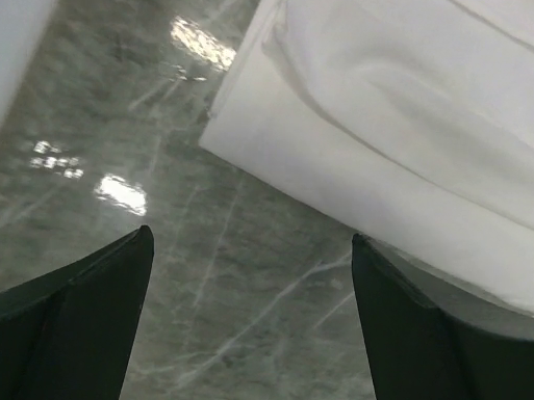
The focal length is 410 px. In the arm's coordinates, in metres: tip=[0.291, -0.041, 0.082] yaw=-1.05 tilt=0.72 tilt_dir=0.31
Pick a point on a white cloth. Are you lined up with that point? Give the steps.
White cloth: at (321, 153)
Where the gripper would land, going straight down: (233, 201)
Gap right in the image: about 0.048 m
Gap up in the image: about 0.025 m
Image right, in the arm's axes = (cos(yaw), sin(yaw)) = (cos(-1.05), sin(-1.05)) = (0.498, -0.867)
Image up, in the arm's axes = (-sin(yaw), cos(yaw)) = (0.867, 0.498)
Move = gap right * image right + gap up * image up = 0.048 * (0.498, -0.867) + 0.025 * (0.867, 0.498) = (0.046, -0.029) m
Target = tip + move = (0.291, -0.041) + (0.046, -0.029) = (0.337, -0.070) m
Distance to move = sqrt(0.046^2 + (-0.029)^2) = 0.054 m
Lined up (within 0.02 m)? 0.054 >= 0.02, so no
